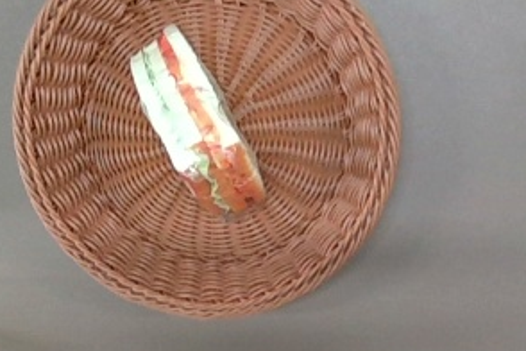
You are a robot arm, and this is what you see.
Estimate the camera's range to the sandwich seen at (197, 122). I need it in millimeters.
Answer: 472 mm
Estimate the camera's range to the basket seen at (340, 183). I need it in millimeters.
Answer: 567 mm
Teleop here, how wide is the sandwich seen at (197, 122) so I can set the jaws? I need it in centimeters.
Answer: 5.0 cm
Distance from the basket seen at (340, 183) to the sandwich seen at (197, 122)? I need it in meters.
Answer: 0.140 m
